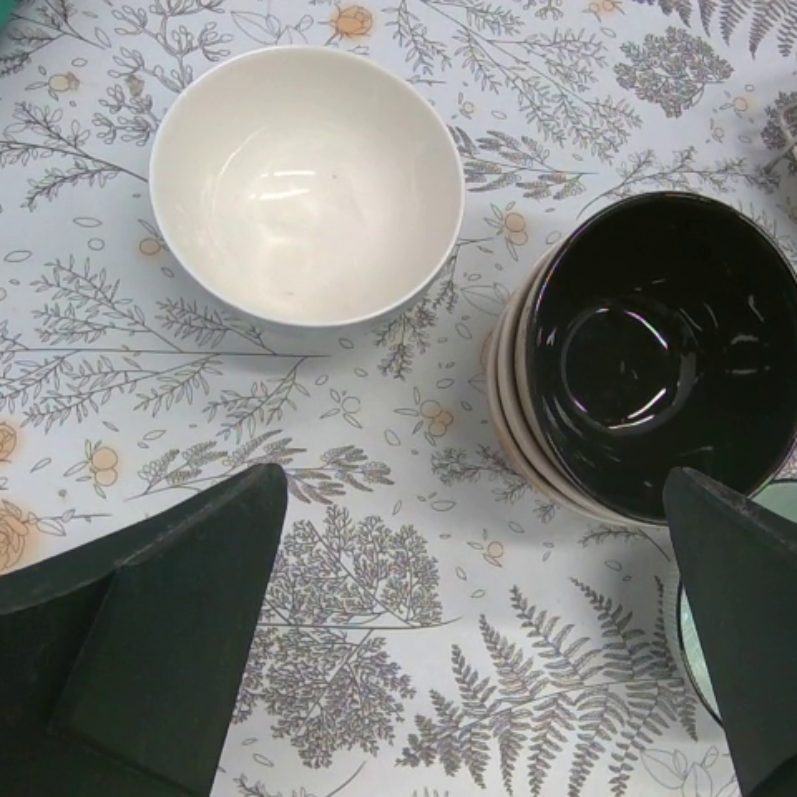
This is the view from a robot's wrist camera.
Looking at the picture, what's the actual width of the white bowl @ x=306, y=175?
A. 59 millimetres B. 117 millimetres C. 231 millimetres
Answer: B. 117 millimetres
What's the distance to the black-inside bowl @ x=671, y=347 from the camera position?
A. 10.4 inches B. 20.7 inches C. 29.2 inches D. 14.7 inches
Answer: A. 10.4 inches
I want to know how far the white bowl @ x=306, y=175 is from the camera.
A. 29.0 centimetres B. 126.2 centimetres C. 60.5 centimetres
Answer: A. 29.0 centimetres
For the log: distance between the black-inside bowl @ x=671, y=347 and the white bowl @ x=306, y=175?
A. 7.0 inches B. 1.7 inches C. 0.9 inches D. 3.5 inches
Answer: A. 7.0 inches
